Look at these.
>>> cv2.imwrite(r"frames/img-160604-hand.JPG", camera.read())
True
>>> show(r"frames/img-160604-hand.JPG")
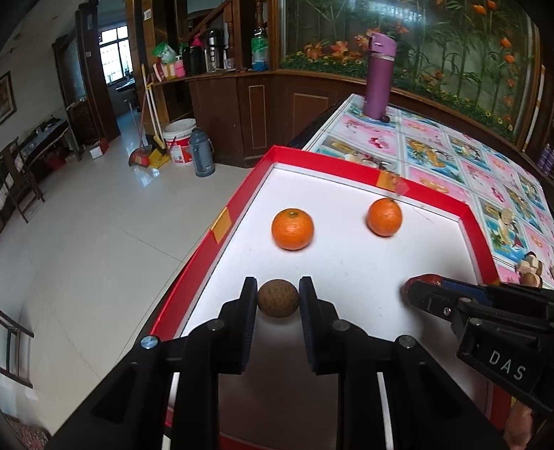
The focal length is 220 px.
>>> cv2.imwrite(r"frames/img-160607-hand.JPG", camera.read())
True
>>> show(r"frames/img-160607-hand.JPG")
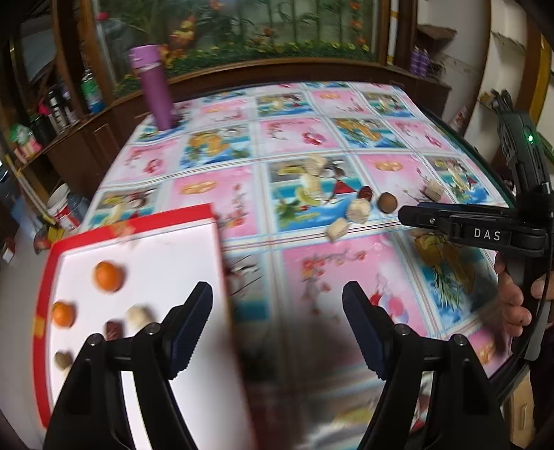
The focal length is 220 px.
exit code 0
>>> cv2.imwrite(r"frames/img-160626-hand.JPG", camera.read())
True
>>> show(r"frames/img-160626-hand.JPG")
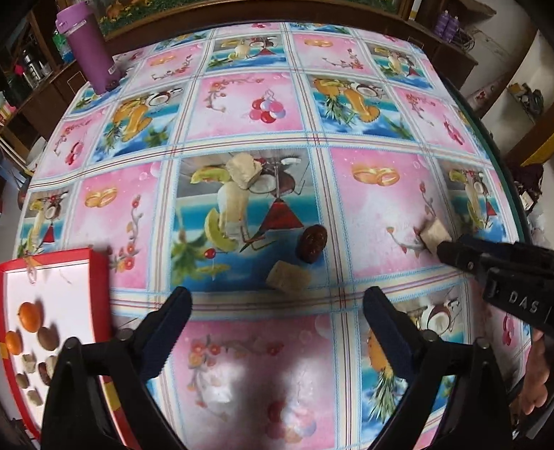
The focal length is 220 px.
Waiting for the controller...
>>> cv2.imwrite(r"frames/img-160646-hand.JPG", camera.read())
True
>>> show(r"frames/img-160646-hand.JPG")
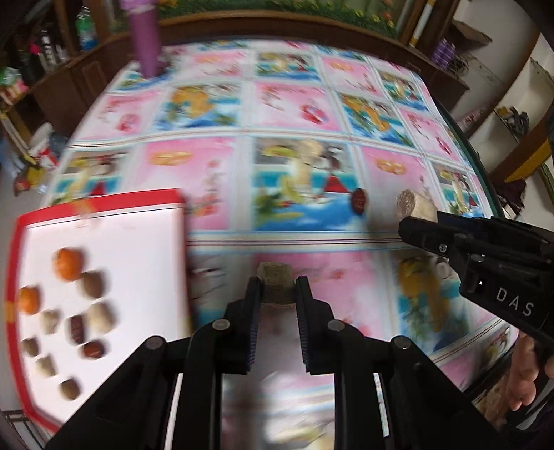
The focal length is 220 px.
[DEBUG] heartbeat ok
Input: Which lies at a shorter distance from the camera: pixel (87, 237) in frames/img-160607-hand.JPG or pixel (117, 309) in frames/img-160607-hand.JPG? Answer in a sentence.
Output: Between pixel (117, 309) in frames/img-160607-hand.JPG and pixel (87, 237) in frames/img-160607-hand.JPG, the nearer to the camera turns out to be pixel (117, 309) in frames/img-160607-hand.JPG.
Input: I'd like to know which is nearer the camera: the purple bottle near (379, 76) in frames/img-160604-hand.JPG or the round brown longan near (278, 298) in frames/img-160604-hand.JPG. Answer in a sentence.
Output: Of the purple bottle near (379, 76) in frames/img-160604-hand.JPG and the round brown longan near (278, 298) in frames/img-160604-hand.JPG, nearest the camera position is the round brown longan.
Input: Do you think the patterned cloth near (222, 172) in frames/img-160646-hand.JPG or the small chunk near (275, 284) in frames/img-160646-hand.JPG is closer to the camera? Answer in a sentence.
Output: Between the patterned cloth near (222, 172) in frames/img-160646-hand.JPG and the small chunk near (275, 284) in frames/img-160646-hand.JPG, the one more in the foreground is the small chunk.
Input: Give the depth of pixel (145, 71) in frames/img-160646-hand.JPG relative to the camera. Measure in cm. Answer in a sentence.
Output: The distance from the camera to pixel (145, 71) in frames/img-160646-hand.JPG is 30.3 cm.
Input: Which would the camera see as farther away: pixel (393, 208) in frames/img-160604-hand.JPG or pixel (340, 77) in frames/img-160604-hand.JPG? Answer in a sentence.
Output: Of the pair pixel (393, 208) in frames/img-160604-hand.JPG and pixel (340, 77) in frames/img-160604-hand.JPG, the one farther out is pixel (340, 77) in frames/img-160604-hand.JPG.
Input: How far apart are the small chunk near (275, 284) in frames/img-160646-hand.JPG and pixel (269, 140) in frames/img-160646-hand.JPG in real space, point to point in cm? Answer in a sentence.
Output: In the real scene, the small chunk near (275, 284) in frames/img-160646-hand.JPG and pixel (269, 140) in frames/img-160646-hand.JPG are separated by 19.9 cm, point to point.
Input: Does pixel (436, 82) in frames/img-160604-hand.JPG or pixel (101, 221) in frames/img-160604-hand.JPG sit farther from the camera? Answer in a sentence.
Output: Of pixel (436, 82) in frames/img-160604-hand.JPG and pixel (101, 221) in frames/img-160604-hand.JPG, the one farther from the camera is pixel (101, 221) in frames/img-160604-hand.JPG.
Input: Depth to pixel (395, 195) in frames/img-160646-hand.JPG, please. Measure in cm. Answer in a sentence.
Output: Pixel (395, 195) in frames/img-160646-hand.JPG appears at a camera distance of 24.8 cm.
